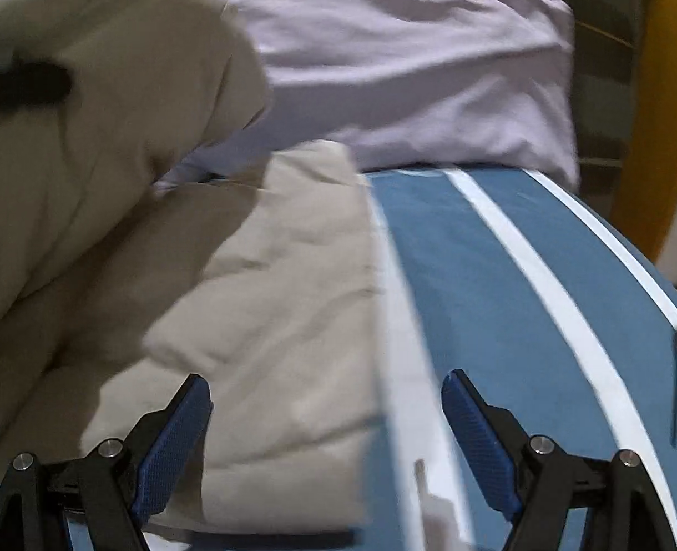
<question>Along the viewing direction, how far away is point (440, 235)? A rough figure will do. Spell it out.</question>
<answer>two hundred eighty-nine millimetres</answer>
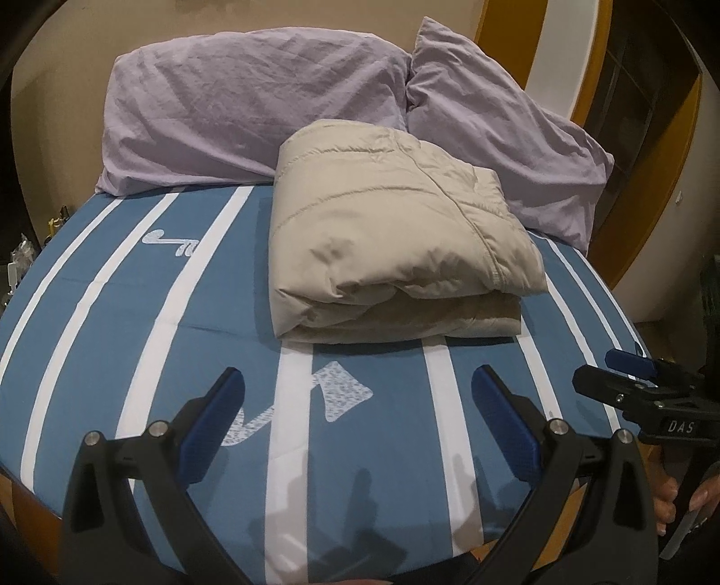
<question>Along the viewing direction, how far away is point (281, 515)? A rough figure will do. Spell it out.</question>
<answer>one hundred thirty-nine millimetres</answer>
